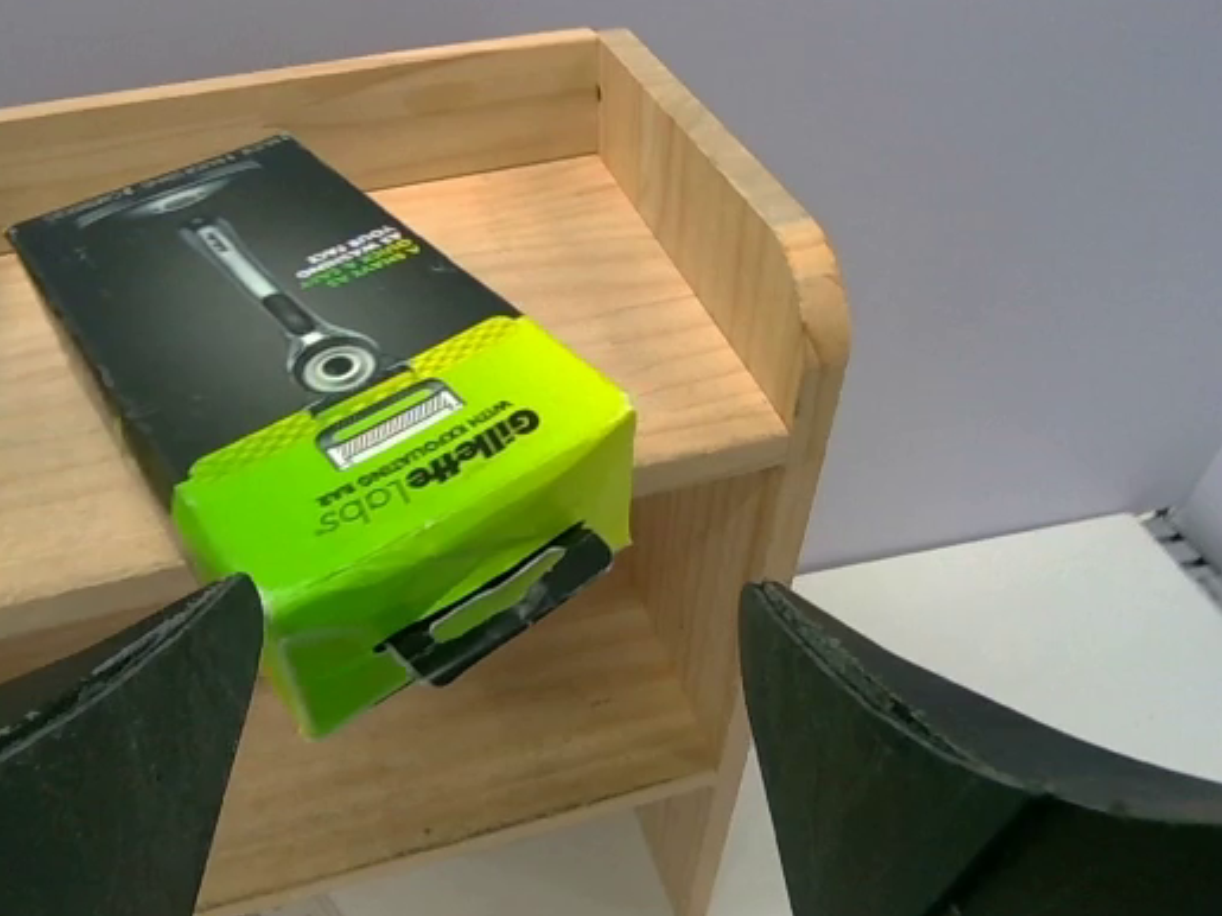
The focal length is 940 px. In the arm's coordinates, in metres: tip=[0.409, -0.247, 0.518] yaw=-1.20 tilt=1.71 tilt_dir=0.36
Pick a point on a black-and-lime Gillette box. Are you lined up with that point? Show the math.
Black-and-lime Gillette box: at (357, 430)
Going straight down, the gripper lands at: (508, 689)
Error right in the picture ≈ -0.037 m
Error up in the picture ≈ 0.069 m
Picture right, in the arm's axes = (cos(yaw), sin(yaw)) = (cos(-1.20), sin(-1.20)) = (0.362, -0.932)
Picture up, in the arm's axes = (-sin(yaw), cos(yaw)) = (0.932, 0.362)
Move = error right * picture right + error up * picture up = -0.037 * (0.362, -0.932) + 0.069 * (0.932, 0.362) = (0.051, 0.059) m
Target = tip + move = (0.409, -0.247) + (0.051, 0.059) = (0.460, -0.188) m
Length of the move = sqrt(0.051^2 + 0.059^2) = 0.078 m
Lined up (within 0.02 m)? 0.078 >= 0.02, so no
